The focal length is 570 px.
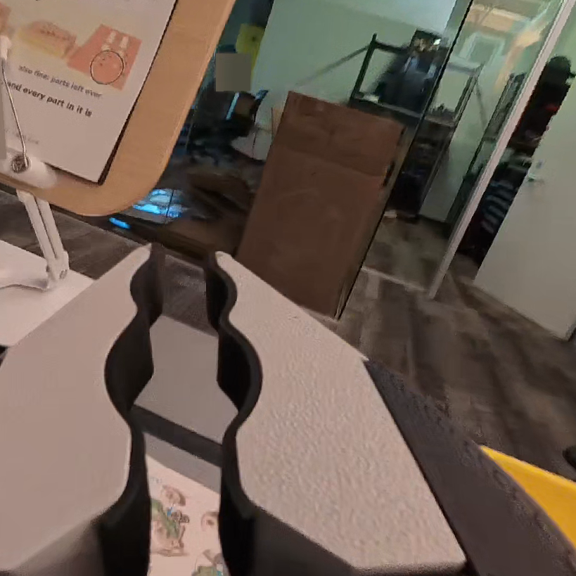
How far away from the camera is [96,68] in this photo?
1.135 feet

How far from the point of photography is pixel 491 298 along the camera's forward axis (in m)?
4.48

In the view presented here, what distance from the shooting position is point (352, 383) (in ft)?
0.30

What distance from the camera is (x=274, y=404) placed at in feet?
0.28

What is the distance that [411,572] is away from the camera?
6.7 cm

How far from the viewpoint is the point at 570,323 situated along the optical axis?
4018 mm
